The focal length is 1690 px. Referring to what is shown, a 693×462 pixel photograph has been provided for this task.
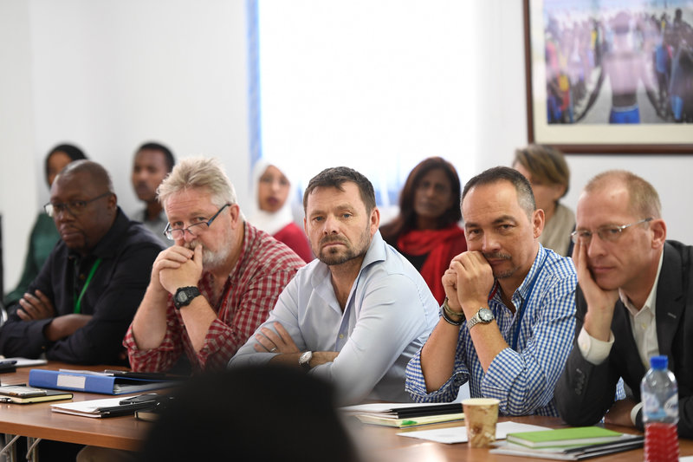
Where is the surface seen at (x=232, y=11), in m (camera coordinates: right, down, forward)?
(-0.80, -1.54, 11.90)

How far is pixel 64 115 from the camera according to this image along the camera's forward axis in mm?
12391

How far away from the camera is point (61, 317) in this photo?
23.8 feet

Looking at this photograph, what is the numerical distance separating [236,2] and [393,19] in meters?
1.51

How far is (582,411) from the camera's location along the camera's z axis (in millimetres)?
4109

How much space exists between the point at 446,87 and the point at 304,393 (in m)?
9.44

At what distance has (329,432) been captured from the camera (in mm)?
1148

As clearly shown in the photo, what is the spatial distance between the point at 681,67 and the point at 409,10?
2336 mm

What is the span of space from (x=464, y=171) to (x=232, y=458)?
9287 mm

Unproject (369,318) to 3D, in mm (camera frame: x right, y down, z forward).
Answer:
(72, 274, 5297)

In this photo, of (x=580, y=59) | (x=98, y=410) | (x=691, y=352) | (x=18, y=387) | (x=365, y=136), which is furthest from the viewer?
(x=365, y=136)

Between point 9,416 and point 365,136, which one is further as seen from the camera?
point 365,136

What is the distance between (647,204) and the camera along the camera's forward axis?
4.10 meters

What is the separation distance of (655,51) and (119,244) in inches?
127

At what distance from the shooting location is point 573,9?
9.44 meters

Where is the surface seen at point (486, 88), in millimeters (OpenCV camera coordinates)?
(843, -856, 10187)

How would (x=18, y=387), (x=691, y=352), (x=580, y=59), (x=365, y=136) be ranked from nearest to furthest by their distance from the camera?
(x=691, y=352), (x=18, y=387), (x=580, y=59), (x=365, y=136)

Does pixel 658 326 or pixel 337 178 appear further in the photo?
pixel 337 178

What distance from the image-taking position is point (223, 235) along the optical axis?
6.52 metres

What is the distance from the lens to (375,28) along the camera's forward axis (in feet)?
36.0

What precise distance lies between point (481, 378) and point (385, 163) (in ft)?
20.2

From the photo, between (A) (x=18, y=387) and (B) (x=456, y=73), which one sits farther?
(B) (x=456, y=73)

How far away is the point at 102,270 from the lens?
293 inches
